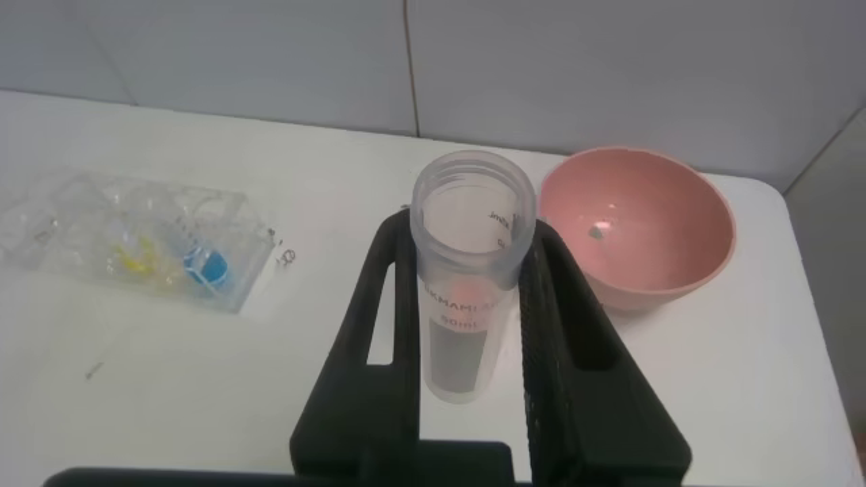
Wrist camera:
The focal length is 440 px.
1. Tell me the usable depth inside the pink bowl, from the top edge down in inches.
3 in
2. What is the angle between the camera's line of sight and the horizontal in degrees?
53 deg
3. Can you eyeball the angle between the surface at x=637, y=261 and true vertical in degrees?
81 deg
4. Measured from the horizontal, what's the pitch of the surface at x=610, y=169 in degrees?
72 deg
